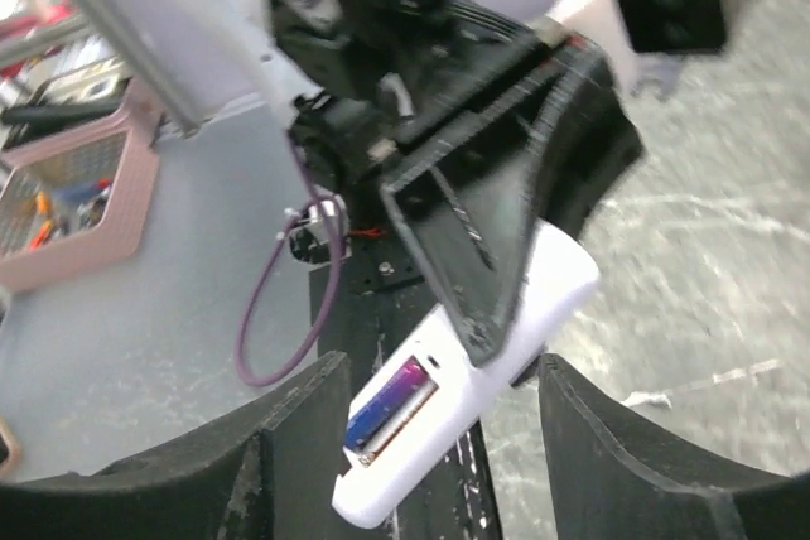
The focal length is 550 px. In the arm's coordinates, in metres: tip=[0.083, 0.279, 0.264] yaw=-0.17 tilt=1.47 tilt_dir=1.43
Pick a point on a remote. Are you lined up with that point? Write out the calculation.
Remote: at (469, 387)
Going straight down, the gripper lands at: (563, 535)
Offset right in the picture ≈ -0.007 m
Offset up in the picture ≈ 0.017 m
Picture right, in the arm's axes = (cos(yaw), sin(yaw)) = (cos(-0.17), sin(-0.17)) = (0.986, -0.169)
Picture up, in the arm's axes = (-sin(yaw), cos(yaw)) = (0.169, 0.986)
Move = offset right × picture right + offset up × picture up = -0.007 × (0.986, -0.169) + 0.017 × (0.169, 0.986) = (-0.004, 0.018) m
Target = tip + move = (0.083, 0.279) + (-0.004, 0.018) = (0.079, 0.297) m
Length of the move = √((-0.004)² + 0.018²) = 0.018 m
Lined up (within 0.02 m)? 0.018 < 0.02, so yes
